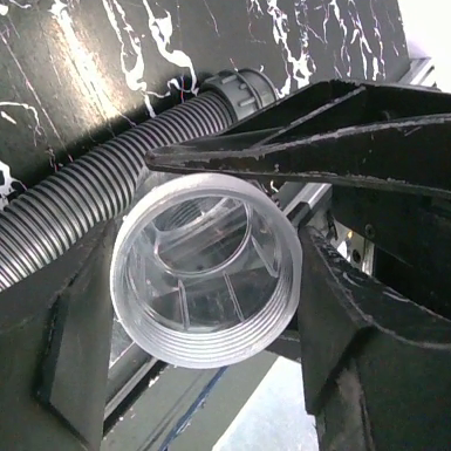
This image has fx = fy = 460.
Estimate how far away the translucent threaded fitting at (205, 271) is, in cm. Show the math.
Real size ≈ 6.0 cm
Endpoints: (205, 173), (205, 368)
Size in the image = 368 - 173 = 195 px
Distance = focal length · real size / size in the image = 460 · 6.0 / 195 = 14.2 cm
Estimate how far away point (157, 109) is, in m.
0.360
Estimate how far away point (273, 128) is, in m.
0.169
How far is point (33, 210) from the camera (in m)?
0.272
